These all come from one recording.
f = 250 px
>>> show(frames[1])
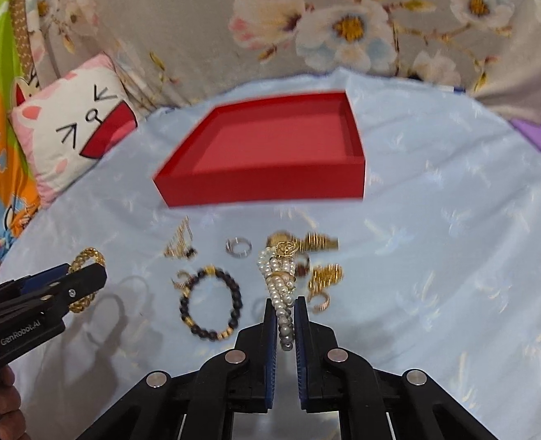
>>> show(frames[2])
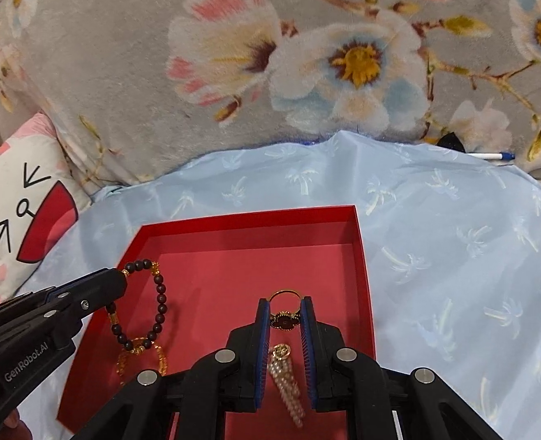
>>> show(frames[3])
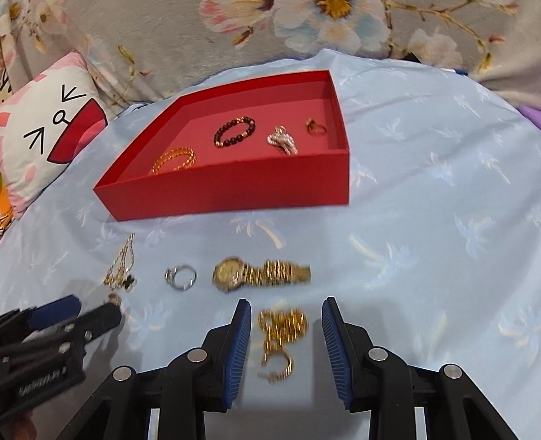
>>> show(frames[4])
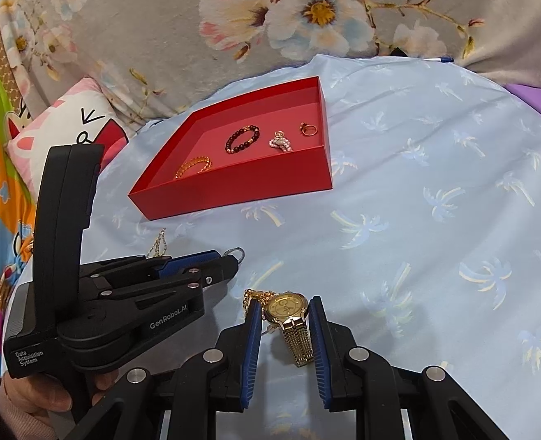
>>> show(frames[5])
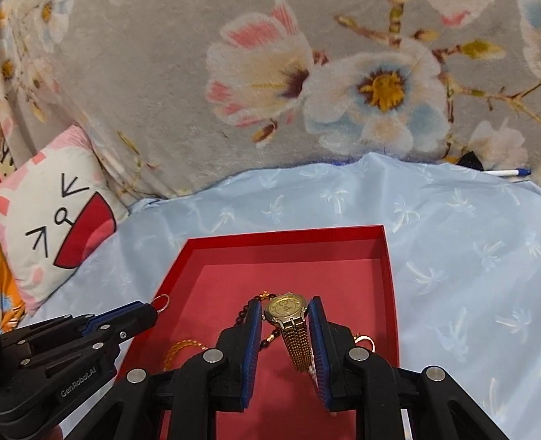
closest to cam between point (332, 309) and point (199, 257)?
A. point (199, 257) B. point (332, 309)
B
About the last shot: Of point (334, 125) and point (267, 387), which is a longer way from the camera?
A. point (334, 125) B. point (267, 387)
A
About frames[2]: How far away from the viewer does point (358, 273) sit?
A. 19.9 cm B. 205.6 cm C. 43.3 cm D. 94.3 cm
A
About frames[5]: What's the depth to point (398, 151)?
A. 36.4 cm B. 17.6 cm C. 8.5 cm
A
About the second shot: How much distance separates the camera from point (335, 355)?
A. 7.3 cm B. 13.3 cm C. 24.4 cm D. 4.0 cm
A
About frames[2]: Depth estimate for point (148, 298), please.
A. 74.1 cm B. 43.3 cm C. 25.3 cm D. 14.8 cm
C
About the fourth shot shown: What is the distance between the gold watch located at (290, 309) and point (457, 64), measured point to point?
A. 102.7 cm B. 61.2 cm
B
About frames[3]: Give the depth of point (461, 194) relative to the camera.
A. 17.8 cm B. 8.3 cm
A
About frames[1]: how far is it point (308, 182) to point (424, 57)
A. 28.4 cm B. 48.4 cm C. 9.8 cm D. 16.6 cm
B
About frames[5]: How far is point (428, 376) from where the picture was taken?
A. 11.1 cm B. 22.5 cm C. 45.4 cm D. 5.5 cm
D
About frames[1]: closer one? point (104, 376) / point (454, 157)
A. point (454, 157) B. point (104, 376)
B
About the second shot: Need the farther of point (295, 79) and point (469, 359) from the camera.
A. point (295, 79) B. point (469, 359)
A
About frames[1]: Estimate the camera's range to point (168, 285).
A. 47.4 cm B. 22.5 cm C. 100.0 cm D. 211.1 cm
B
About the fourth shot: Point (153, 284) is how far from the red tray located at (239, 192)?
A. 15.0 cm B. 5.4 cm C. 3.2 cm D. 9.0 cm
A
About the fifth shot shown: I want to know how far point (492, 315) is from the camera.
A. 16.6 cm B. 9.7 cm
A
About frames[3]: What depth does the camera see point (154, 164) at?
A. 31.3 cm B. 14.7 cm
A
